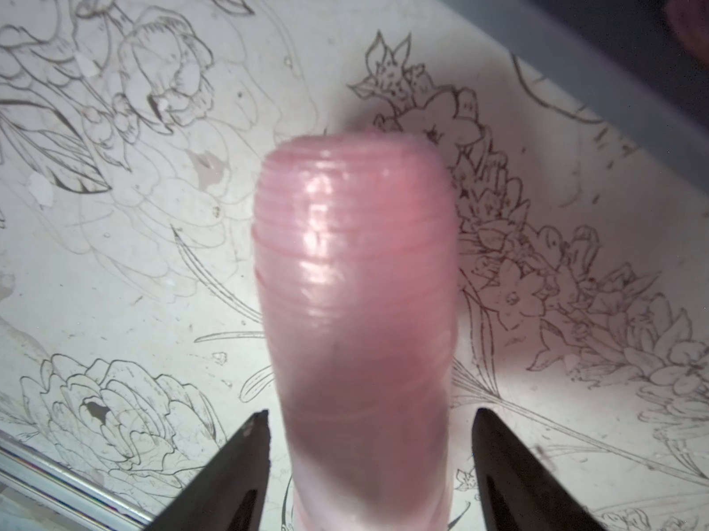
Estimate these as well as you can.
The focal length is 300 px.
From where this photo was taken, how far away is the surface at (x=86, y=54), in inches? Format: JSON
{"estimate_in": 3.7}
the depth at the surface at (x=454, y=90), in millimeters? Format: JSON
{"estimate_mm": 77}
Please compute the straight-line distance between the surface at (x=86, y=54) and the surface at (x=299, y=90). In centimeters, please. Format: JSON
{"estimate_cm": 6.8}
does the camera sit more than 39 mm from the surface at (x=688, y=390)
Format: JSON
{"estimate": true}
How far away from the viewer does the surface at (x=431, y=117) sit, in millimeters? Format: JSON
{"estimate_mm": 80}
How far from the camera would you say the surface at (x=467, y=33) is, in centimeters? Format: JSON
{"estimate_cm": 7.1}
